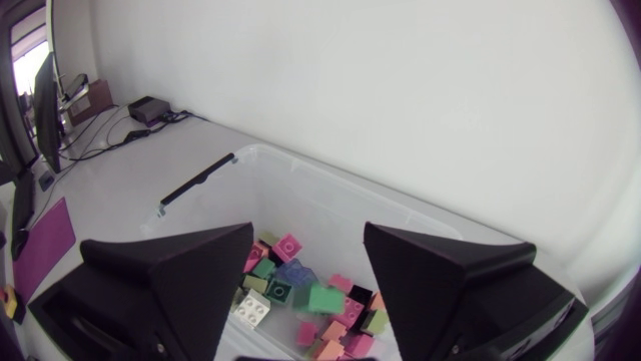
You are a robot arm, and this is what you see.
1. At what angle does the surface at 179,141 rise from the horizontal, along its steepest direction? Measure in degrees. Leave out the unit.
0
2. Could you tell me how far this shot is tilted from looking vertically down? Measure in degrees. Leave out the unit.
49
